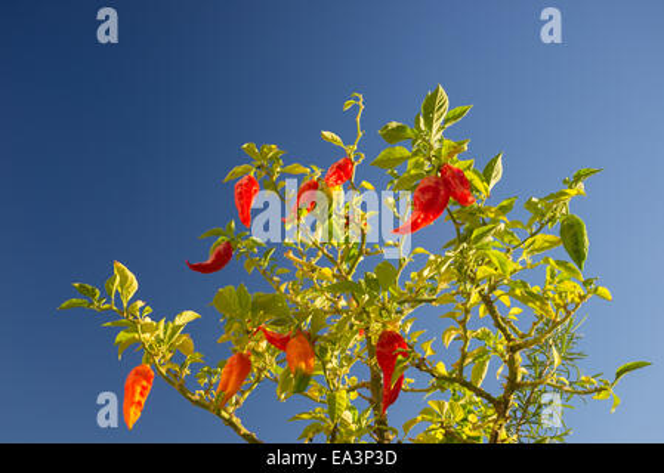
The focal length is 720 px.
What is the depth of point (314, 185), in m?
0.78
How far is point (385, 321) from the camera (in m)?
0.69
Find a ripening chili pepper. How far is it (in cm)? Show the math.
Pixel: (389, 364)
Endpoints: (383, 413), (391, 330)
Apparent span = √((391 - 383)² + (413 - 330)²) = 83 px
True span ≈ 7.9 cm
Depth = focal length × true span / apparent span = 720 × 7.9 / 83 = 68.5 cm
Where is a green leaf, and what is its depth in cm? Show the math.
Pixel: (574, 238)
Endpoints: (568, 215), (581, 269)
Apparent span = √((581 - 568)² + (269 - 215)²) = 56 px
True span ≈ 4.6 cm
Depth = focal length × true span / apparent span = 720 × 4.6 / 56 = 59.1 cm
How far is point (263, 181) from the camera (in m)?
0.76
